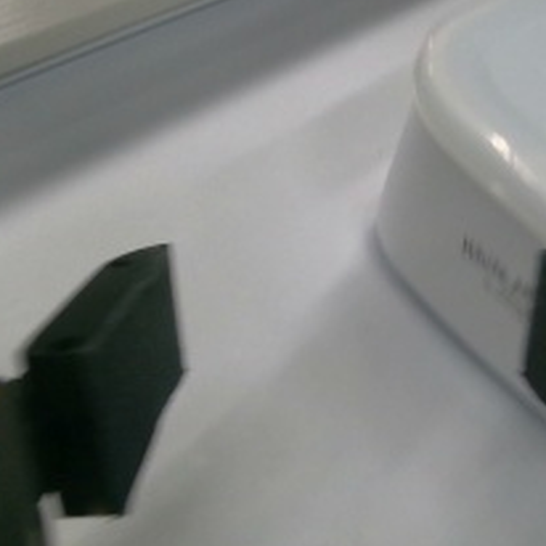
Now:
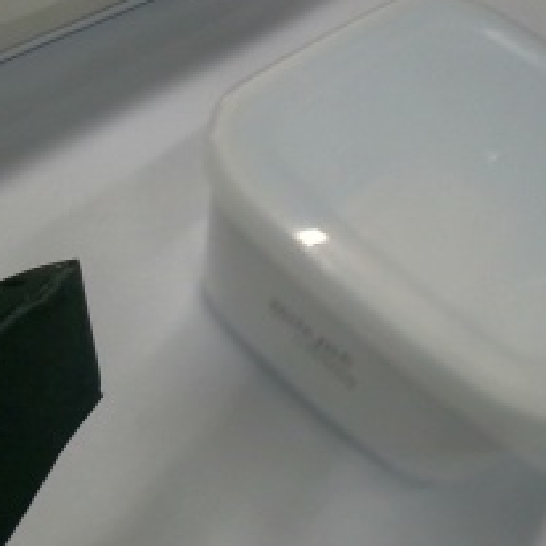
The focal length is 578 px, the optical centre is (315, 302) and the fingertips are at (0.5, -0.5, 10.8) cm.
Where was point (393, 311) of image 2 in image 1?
out of view
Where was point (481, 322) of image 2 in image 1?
out of view
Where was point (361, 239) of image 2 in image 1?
out of view
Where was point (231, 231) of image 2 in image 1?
[435, 159]
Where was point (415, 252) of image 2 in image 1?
out of view
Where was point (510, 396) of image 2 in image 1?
out of view
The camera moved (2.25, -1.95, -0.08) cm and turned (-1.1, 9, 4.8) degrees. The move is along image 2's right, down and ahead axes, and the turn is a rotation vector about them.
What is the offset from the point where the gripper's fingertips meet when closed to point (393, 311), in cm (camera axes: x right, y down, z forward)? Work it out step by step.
In image 1: out of view, so can't triangulate
Estimated depth ≈ 11.7 cm
Right of the camera = (x - centre x) * depth / focal length = (393 - 315) * 11.7 / 578 = 1.6 cm
Down from the camera = (y - centre y) * depth / focal length = (311 - 302) * 11.7 / 578 = 0.2 cm
Offset = (right, down, depth) - fingertips = (1.6, 0.2, 11.7) - (0.5, -0.5, 10.8) = (1.1, 0.7, 0.9) cm
Would the fingertips close on that exact spot? maybe
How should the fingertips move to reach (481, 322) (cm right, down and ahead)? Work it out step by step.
In image 1: out of view, so can't triangulate
Estimated depth ≈ 11.8 cm
Right of the camera = (x - centre x) * depth / focal length = (481 - 315) * 11.8 / 578 = 3.4 cm
Down from the camera = (y - centre y) * depth / focal length = (322 - 302) * 11.8 / 578 = 0.4 cm
Offset = (right, down, depth) - fingertips = (3.4, 0.4, 11.8) - (0.5, -0.5, 10.8) = (2.9, 0.9, 1.0) cm
Would the fingertips close on that exact spot? maybe
